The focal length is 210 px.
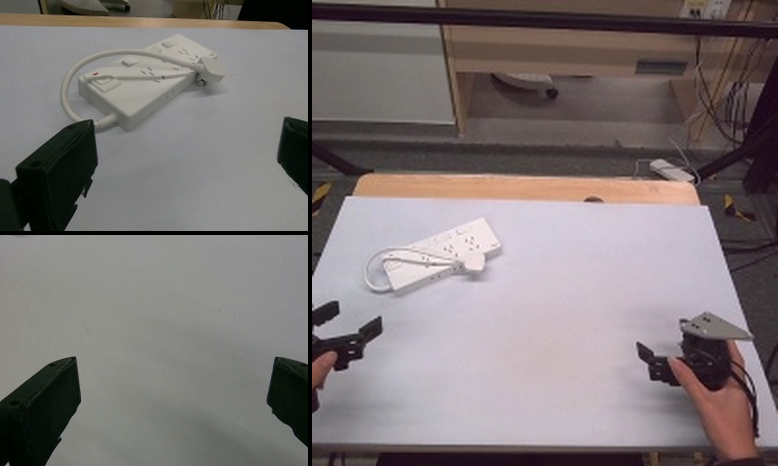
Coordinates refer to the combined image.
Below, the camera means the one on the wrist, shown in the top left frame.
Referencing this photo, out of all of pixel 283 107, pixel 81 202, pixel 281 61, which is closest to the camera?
pixel 81 202

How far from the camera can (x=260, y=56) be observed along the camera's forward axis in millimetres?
429

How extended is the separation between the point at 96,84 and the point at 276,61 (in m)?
0.384

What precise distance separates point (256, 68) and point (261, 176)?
242mm

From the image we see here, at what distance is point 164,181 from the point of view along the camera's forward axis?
0.203 metres

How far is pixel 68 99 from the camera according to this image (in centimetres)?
25.8

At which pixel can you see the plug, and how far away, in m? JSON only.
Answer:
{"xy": [212, 69], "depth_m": 0.287}

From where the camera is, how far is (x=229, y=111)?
0.291 metres

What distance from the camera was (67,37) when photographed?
0.353 metres

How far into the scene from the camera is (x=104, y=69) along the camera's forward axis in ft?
0.875

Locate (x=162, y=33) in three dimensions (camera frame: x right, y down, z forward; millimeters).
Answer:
(17, -164, 420)

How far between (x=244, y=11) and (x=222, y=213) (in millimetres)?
1581

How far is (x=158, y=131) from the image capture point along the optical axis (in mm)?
245

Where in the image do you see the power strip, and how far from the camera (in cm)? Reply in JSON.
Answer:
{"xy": [145, 82], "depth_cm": 26.3}

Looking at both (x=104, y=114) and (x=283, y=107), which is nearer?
(x=104, y=114)

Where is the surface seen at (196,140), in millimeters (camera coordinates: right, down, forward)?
(49, 30, 244)

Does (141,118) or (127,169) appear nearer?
(127,169)

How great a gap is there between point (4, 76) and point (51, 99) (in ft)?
0.235

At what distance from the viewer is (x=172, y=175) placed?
20.8cm
